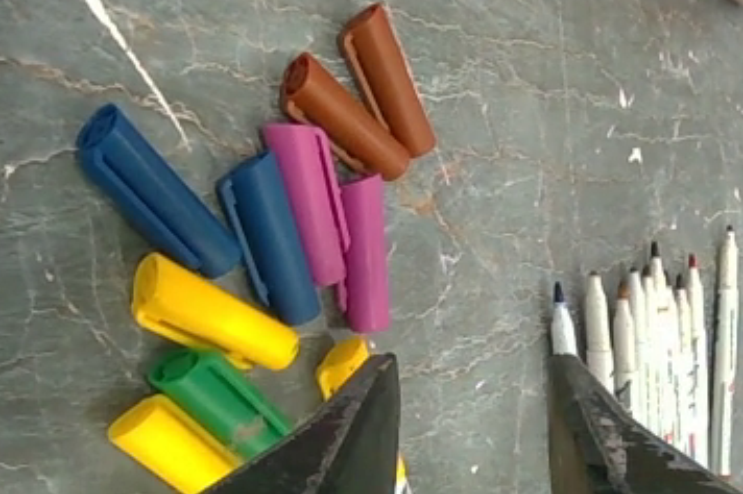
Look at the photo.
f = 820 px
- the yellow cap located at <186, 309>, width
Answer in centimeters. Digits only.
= 1.4
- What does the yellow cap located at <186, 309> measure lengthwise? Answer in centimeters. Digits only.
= 3.9
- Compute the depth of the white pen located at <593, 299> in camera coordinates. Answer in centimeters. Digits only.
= 30.6
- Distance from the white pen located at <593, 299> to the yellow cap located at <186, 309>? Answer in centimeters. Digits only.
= 17.0
